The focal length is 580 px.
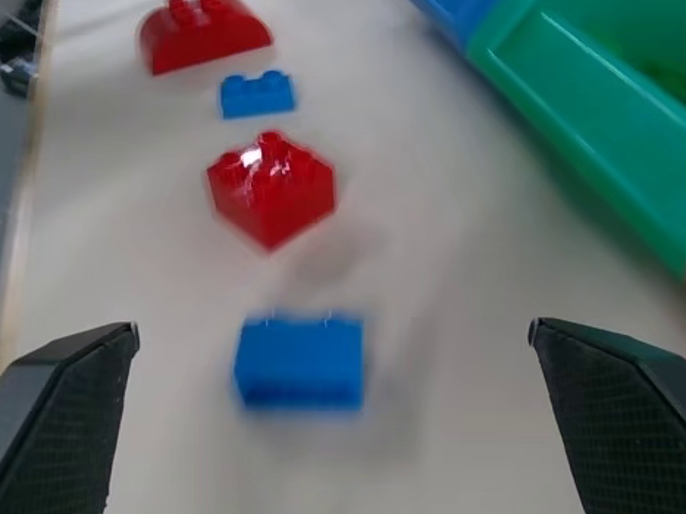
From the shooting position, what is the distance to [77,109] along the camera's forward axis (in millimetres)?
276

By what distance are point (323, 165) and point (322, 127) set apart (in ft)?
0.180

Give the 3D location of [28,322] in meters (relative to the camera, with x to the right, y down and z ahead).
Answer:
(-0.102, 0.021, 0.181)

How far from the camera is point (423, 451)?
0.465 ft

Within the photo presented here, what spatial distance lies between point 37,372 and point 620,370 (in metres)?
0.076

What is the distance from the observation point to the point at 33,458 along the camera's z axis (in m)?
0.060

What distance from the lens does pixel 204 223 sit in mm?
212

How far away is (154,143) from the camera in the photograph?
0.822ft

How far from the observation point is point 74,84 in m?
0.294

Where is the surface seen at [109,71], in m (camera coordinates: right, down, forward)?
(-0.123, -0.098, 0.303)

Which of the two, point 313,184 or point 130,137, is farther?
point 130,137

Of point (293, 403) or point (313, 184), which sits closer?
point (293, 403)

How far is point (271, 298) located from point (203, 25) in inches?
6.31

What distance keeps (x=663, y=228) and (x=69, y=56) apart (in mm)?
303

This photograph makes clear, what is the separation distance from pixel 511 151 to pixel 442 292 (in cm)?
7.6

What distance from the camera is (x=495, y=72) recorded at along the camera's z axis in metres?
0.209

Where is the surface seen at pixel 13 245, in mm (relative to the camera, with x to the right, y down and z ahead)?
(-117, -4, 199)

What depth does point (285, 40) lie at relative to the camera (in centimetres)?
31.2

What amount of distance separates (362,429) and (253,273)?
6.9cm

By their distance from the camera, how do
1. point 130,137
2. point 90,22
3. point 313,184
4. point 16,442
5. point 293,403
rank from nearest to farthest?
point 16,442
point 293,403
point 313,184
point 130,137
point 90,22

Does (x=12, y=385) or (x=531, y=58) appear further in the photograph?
(x=531, y=58)

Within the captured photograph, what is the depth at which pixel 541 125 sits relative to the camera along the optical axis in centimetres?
19.2

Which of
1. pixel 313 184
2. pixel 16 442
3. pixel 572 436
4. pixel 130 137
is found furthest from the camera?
pixel 130 137
